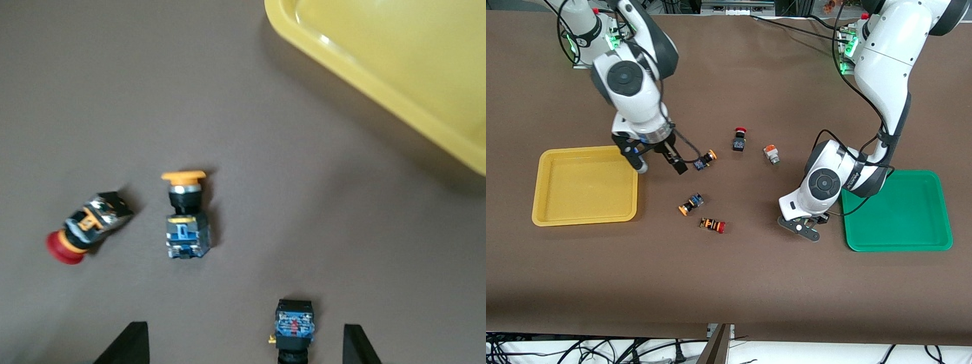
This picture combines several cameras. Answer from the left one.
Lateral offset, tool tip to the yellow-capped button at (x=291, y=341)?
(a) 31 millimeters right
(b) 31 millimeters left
(a)
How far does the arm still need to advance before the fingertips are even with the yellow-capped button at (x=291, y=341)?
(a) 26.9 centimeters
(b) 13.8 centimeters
(b)
